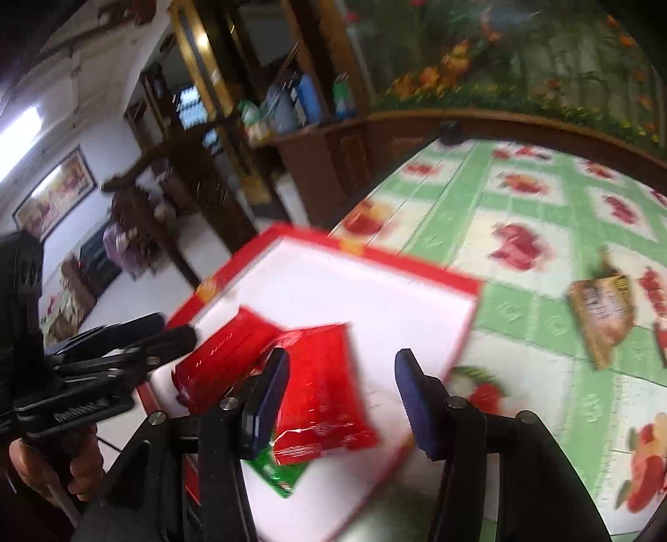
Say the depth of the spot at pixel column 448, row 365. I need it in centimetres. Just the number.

16.5

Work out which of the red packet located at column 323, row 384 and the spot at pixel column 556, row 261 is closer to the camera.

red packet located at column 323, row 384

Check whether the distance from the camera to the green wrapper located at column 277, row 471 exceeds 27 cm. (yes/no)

No

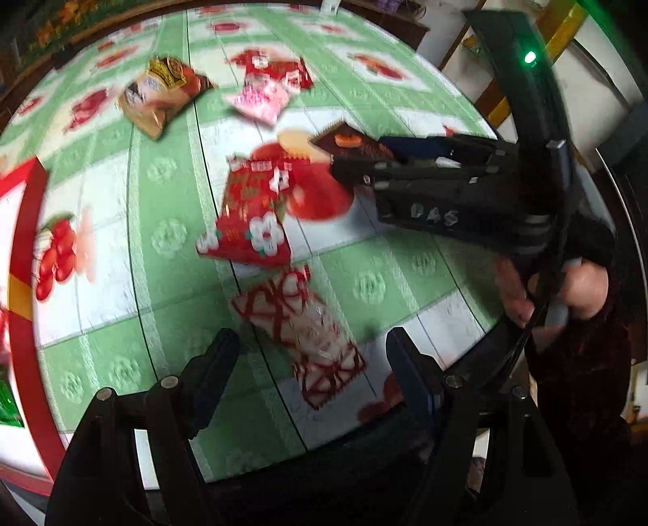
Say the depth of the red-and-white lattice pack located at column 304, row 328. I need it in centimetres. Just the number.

11.8

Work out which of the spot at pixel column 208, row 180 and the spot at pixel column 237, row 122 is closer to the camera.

spot at pixel column 208, row 180

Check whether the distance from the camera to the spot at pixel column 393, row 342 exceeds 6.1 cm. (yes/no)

Yes

